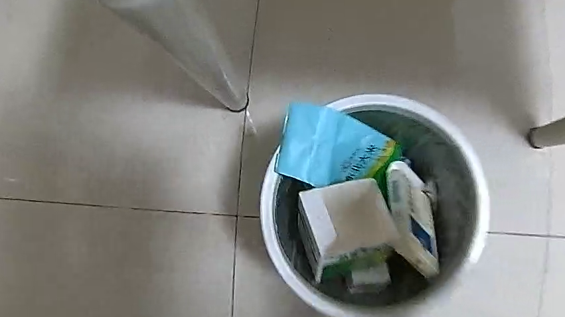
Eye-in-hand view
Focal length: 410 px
the smaller pale blue packet how wide
Answer:
7.8 cm
Depth of the smaller pale blue packet from the viewer?
Answer:
42.2 cm
